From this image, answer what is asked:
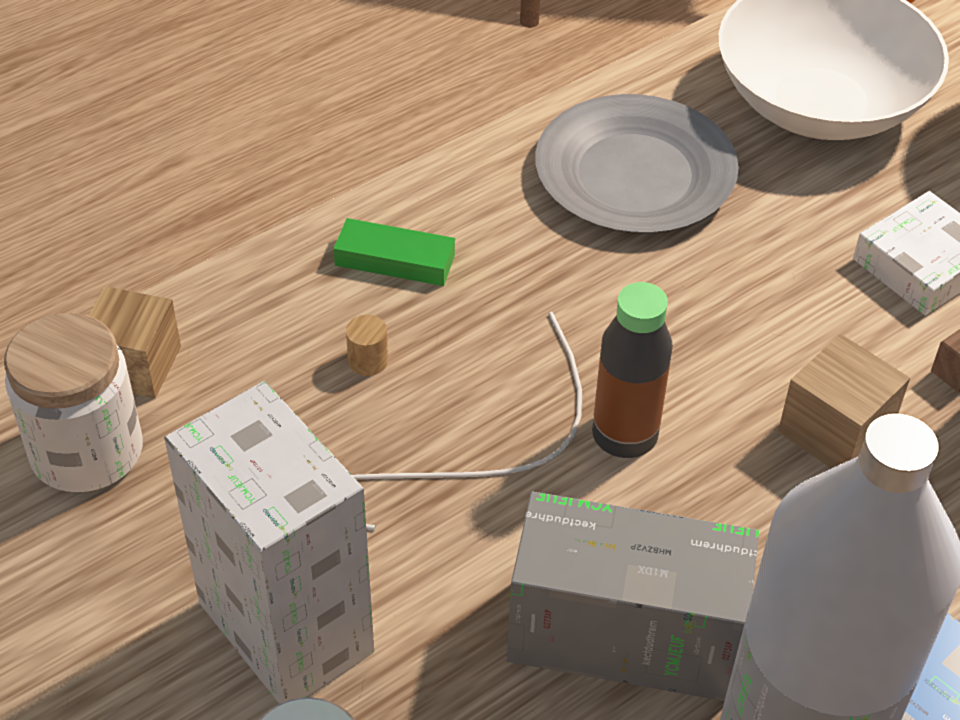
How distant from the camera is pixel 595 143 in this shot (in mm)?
1268

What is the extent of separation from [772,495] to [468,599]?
21.1 cm

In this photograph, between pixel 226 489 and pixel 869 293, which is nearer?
pixel 226 489

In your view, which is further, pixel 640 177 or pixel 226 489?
pixel 640 177

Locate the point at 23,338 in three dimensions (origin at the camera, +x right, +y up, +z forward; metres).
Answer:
(-0.278, 0.013, 1.002)

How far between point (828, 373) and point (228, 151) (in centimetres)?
130.2

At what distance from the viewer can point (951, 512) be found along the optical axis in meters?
1.050

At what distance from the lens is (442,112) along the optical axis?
2251 millimetres

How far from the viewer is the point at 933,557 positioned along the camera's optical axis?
0.718 metres

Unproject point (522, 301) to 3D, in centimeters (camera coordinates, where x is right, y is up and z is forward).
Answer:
(3.0, 4.1, 116.4)

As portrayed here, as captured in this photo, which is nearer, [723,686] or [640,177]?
[723,686]

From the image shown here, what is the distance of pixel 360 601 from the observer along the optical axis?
36.47 inches

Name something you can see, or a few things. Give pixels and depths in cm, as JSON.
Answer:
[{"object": "bottle", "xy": [633, 373], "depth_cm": 101.0}, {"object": "cube", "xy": [840, 401], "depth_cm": 103.8}]

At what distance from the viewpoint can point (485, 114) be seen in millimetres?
2249

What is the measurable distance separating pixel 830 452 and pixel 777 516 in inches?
12.55

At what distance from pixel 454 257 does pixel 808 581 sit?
521 millimetres

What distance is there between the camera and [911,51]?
1.303 m

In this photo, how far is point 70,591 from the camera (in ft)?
3.286
